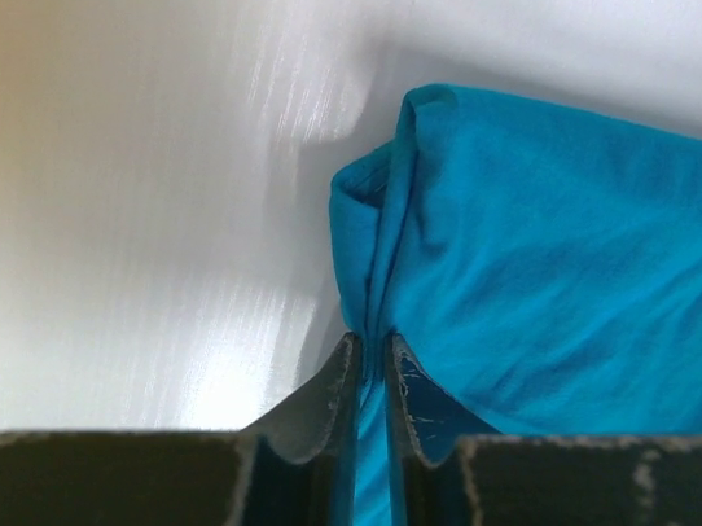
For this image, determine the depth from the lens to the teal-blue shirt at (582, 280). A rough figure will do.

Roughly 16 centimeters from the viewpoint.

